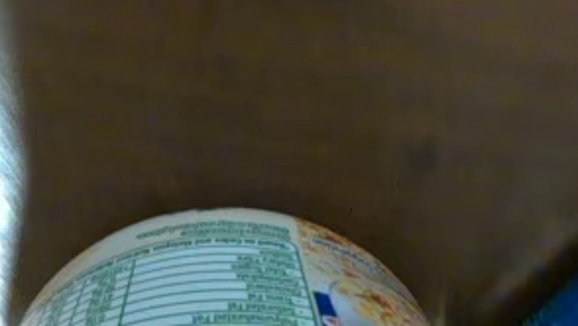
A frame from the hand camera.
### Report the depth value at point (364, 169). (Unit: cm) Round it. Spell it out.
Ten centimetres

### Point (523, 50) — depth, in cm? Round it. Spell it out.
Nine centimetres

### what depth is point (486, 150) at
(Unit: cm) Round it. Spell it out.
Ten centimetres

